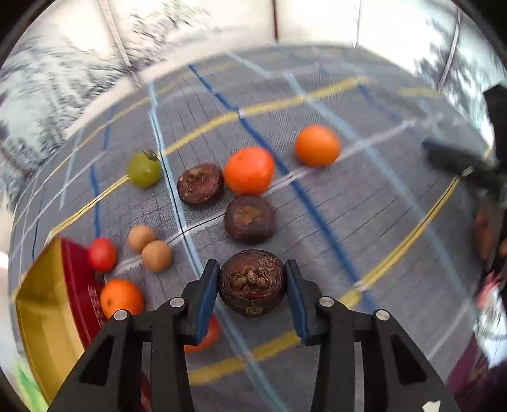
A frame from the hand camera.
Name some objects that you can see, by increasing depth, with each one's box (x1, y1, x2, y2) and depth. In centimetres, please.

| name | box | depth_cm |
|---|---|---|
| orange fruit | [99, 279, 144, 319] | 10.9 |
| small brown longan | [142, 240, 172, 273] | 12.7 |
| red cherry tomato | [88, 238, 117, 272] | 12.8 |
| small brown longan | [127, 224, 156, 254] | 13.4 |
| orange fruit | [223, 147, 274, 196] | 13.8 |
| orange fruit | [294, 125, 341, 168] | 15.3 |
| green tomato | [127, 151, 162, 188] | 15.8 |

